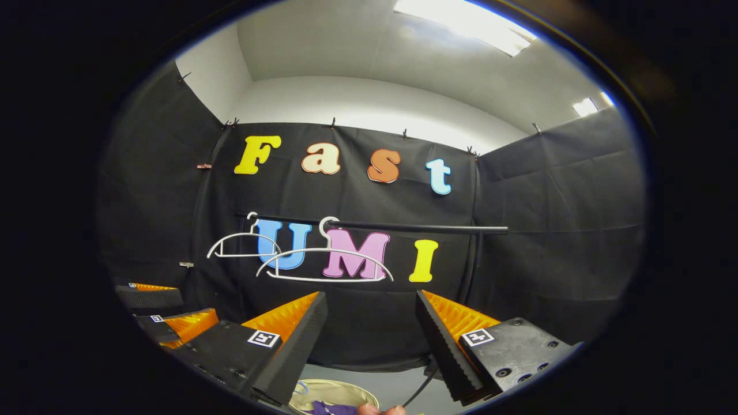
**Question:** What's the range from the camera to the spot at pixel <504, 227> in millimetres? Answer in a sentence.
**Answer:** The depth of the spot at pixel <504, 227> is 294 millimetres.

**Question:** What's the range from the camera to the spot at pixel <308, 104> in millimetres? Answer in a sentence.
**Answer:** The depth of the spot at pixel <308, 104> is 1295 millimetres.

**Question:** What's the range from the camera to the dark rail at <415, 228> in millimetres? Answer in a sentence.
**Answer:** The depth of the dark rail at <415, 228> is 378 millimetres.

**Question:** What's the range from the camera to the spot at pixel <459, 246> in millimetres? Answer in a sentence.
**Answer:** The depth of the spot at pixel <459, 246> is 1105 millimetres.

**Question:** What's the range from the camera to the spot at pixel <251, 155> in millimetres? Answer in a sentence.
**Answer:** The depth of the spot at pixel <251, 155> is 911 millimetres.

